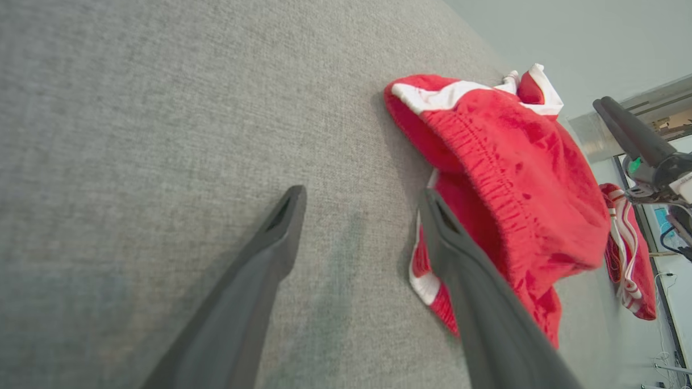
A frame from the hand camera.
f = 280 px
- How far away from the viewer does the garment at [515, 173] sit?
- 13 centimeters.
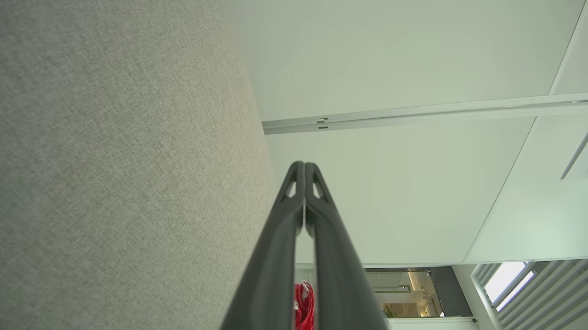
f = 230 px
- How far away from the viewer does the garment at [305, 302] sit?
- 51 centimeters.
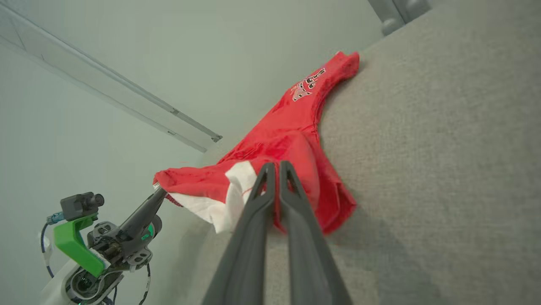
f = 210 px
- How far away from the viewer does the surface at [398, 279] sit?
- 12 centimeters.
